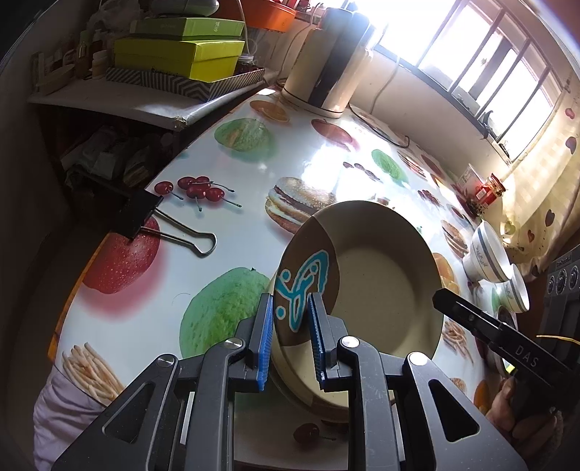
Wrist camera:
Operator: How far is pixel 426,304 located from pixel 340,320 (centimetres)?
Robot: 11.4
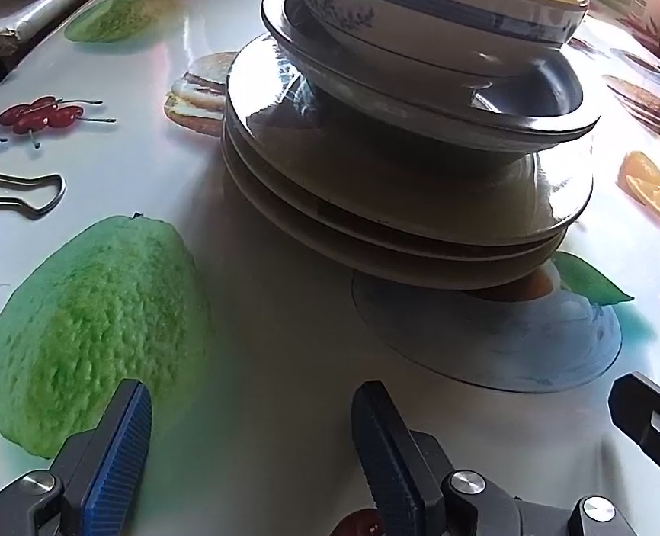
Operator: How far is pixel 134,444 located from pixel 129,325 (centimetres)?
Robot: 4.5
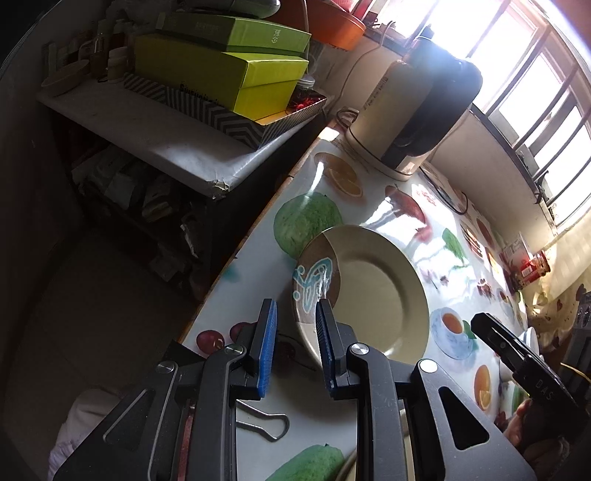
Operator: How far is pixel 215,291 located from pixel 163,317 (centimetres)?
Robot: 66.4
